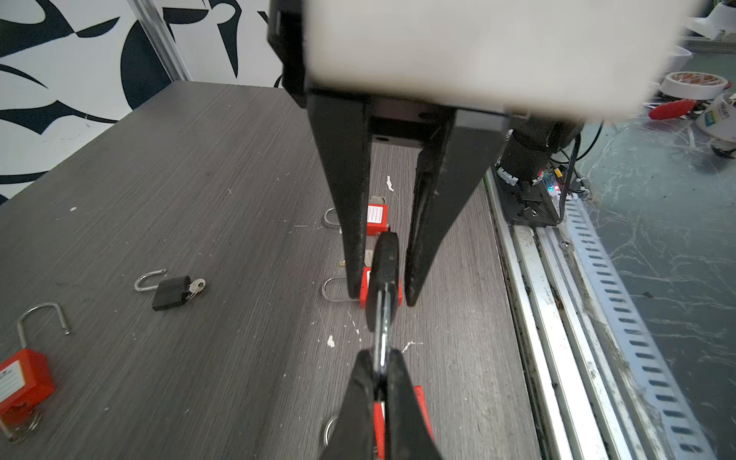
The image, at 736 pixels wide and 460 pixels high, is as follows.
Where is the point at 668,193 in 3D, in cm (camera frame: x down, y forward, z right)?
(-3.7, 40.2, 45.6)

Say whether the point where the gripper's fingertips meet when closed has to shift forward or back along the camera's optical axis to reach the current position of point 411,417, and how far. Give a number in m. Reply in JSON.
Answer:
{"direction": "back", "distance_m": 0.030}

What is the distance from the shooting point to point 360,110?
3.18 inches

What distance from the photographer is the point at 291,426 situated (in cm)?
22.0

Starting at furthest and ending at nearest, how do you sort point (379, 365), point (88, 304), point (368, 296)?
point (88, 304) → point (368, 296) → point (379, 365)

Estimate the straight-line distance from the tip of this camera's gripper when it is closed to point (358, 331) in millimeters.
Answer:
187

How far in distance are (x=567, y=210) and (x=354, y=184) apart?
0.408 metres

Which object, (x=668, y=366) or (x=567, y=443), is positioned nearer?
(x=567, y=443)

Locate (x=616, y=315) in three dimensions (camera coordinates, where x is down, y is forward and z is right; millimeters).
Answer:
(99, 282, 263)

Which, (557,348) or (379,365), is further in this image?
(557,348)

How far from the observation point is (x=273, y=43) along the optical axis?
84mm

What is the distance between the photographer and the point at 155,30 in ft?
1.946

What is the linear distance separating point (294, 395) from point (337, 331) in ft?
0.207

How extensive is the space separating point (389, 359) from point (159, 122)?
2.167 feet

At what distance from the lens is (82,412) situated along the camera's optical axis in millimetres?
224

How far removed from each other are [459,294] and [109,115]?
0.742 meters

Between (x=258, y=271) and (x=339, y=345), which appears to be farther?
(x=258, y=271)

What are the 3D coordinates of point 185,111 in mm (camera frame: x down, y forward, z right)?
(-216, 548, -411)

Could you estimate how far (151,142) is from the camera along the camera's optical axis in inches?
18.73

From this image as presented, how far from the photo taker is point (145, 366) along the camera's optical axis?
247 mm

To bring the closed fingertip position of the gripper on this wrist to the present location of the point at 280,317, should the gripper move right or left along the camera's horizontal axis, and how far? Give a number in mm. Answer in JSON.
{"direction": "left", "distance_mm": 104}

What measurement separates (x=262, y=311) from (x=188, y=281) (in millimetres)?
98

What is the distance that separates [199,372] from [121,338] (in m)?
0.097

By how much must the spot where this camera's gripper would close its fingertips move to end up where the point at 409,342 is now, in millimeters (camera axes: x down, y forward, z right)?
(68, 171, 33)

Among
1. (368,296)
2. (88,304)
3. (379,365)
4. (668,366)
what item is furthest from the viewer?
(88,304)

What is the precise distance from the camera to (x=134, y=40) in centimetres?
56.7

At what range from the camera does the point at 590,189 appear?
408mm
